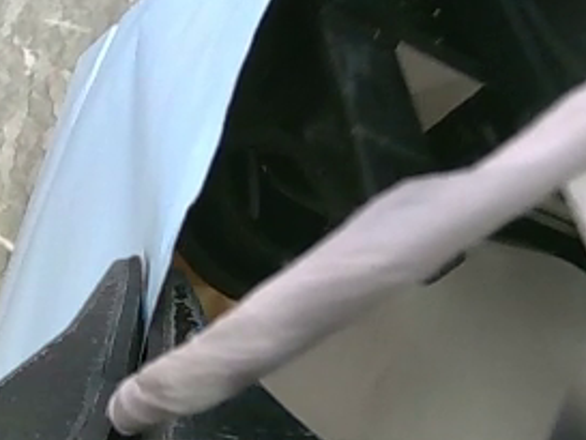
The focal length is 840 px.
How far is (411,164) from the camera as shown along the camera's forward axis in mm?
147

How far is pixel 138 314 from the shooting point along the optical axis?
0.117 meters

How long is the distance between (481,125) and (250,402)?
9.8 centimetres

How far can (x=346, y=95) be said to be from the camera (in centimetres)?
14.9

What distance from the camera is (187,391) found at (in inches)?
3.47

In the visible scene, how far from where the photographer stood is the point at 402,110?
6.10 inches

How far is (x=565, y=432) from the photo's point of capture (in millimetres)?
131

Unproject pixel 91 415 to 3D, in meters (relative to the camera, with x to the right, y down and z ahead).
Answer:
(-0.020, 0.019, 0.082)

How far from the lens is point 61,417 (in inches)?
3.16

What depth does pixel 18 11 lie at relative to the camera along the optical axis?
47.2cm

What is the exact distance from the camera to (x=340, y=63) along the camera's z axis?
15.3 centimetres

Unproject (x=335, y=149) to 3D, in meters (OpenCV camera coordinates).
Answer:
(0.007, -0.013, 0.154)

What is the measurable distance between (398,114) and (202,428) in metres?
0.088

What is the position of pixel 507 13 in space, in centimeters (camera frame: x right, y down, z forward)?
(3.9, -3.8, 15.8)

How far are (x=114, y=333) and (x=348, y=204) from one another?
5.3 centimetres
